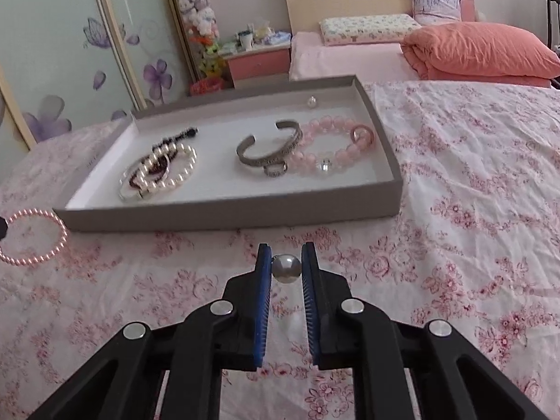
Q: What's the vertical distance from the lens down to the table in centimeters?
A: The camera is at 15.9 centimetres.
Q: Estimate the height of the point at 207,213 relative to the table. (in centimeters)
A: Its height is 2.1 centimetres.
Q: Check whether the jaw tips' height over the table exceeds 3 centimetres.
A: yes
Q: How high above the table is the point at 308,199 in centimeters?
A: It's 2.8 centimetres up.
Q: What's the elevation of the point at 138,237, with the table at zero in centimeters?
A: It's 0.0 centimetres up.
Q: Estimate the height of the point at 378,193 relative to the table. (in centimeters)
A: Its height is 2.6 centimetres.
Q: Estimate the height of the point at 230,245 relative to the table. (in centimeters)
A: Its height is 0.0 centimetres.
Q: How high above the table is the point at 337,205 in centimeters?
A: It's 2.0 centimetres up.
